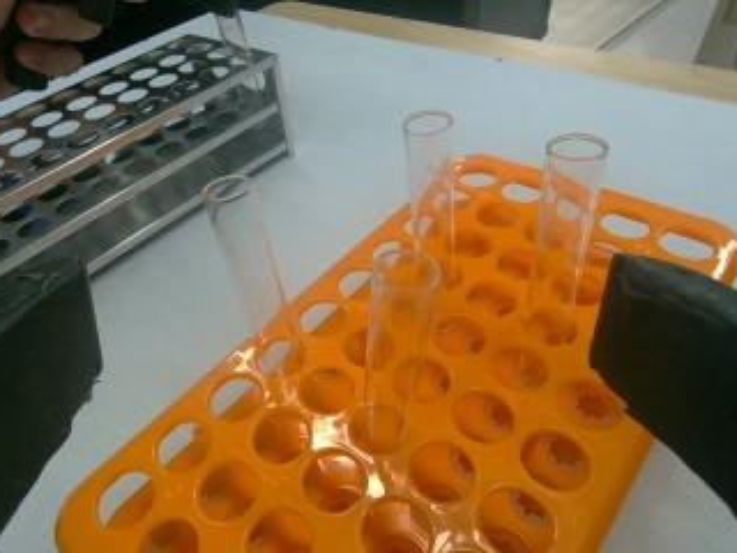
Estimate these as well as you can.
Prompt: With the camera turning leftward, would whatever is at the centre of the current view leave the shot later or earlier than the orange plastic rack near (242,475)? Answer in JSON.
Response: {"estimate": "earlier"}

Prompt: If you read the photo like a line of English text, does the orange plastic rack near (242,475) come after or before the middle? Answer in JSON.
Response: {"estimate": "before"}

